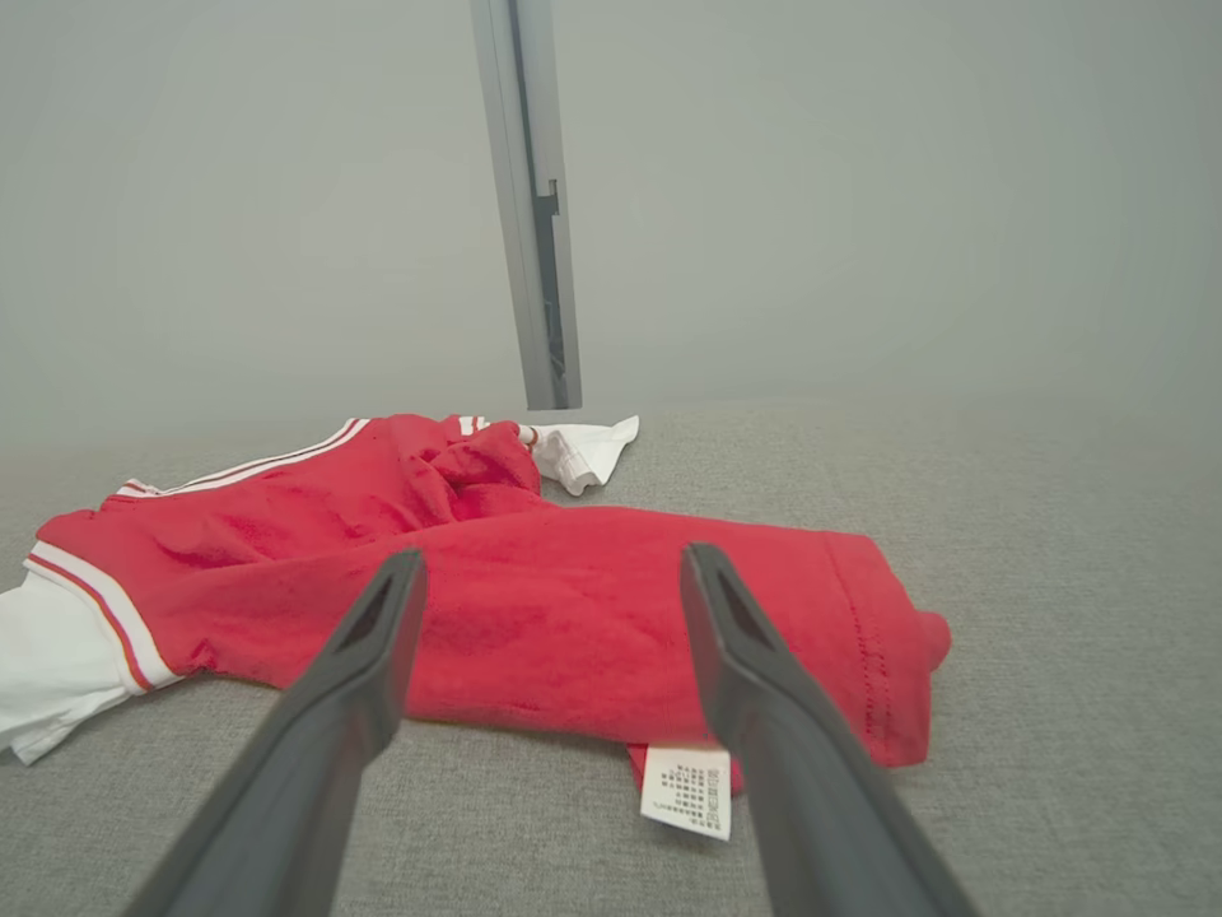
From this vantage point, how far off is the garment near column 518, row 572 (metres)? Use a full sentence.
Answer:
Seen from the camera, the garment near column 518, row 572 lies at a depth of 0.240 m.
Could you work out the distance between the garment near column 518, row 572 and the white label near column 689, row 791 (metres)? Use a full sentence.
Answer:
The straight-line distance between the garment near column 518, row 572 and the white label near column 689, row 791 is 0.096 m.
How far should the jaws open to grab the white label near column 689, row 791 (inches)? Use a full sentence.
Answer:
The physical width of the white label near column 689, row 791 comes out to 1.0 in.
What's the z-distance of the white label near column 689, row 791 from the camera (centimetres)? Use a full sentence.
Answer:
From the viewpoint of this photo, the white label near column 689, row 791 is 18.4 cm away.
